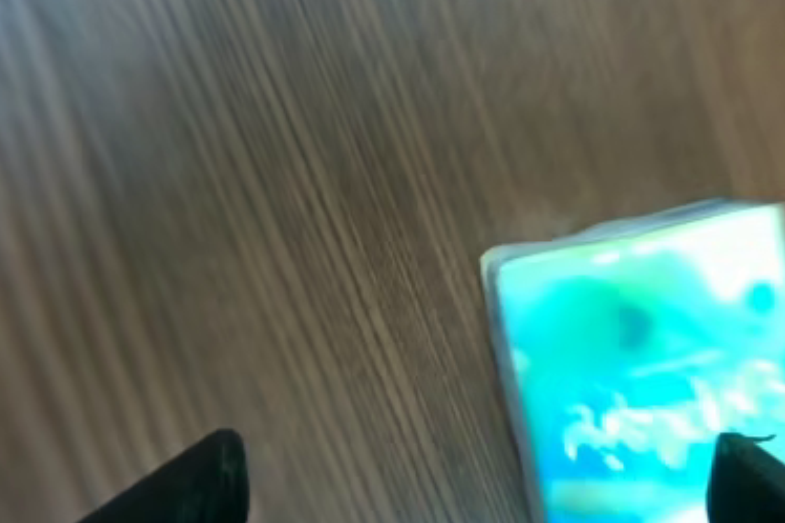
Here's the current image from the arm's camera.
How much more must the gripper move forward for its fingers to be level with the teal packet at (x=655, y=372)?

~2.5cm.

is it lined up with the teal packet at (x=655, y=372) within 1cm or not

No.

